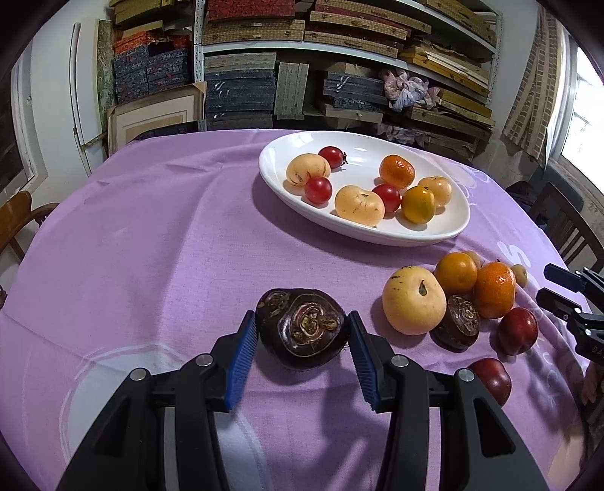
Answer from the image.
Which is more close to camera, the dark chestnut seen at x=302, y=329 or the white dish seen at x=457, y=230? the dark chestnut
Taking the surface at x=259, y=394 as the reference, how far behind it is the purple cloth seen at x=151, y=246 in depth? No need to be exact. 3 in
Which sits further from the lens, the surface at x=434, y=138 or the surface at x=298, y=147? the surface at x=434, y=138
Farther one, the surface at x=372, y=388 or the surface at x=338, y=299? the surface at x=338, y=299
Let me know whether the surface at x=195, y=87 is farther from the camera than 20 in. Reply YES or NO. YES
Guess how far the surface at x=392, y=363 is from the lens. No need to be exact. 3 in
